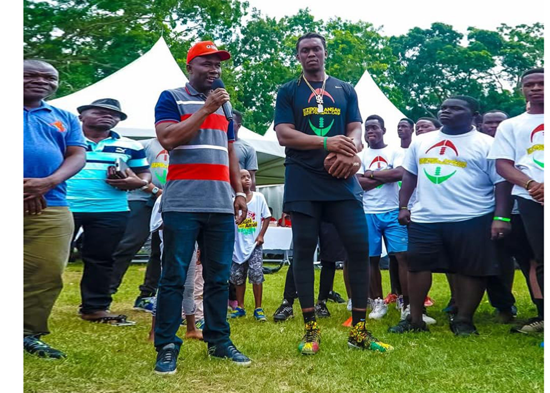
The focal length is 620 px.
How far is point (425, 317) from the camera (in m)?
6.000
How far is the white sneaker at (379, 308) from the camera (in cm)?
640.2
